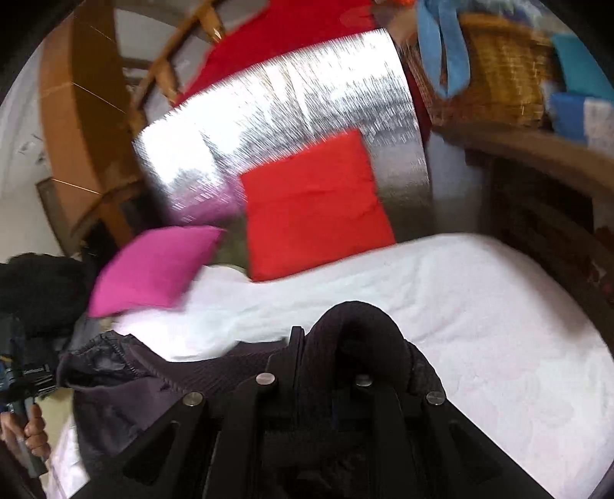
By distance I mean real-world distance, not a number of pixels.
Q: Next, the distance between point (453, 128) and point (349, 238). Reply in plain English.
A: As the crow flies, point (453, 128) to point (349, 238) is 39.8 cm.
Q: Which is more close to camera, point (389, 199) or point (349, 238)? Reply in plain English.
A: Between point (389, 199) and point (349, 238), the one that comes first in depth is point (349, 238).
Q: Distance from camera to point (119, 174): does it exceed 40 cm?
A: yes
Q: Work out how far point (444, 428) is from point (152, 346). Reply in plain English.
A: A string stretched from point (444, 428) to point (152, 346) would measure 61.3 cm.
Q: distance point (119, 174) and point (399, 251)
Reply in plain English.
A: The segment joining point (119, 174) and point (399, 251) has a length of 102.3 cm.
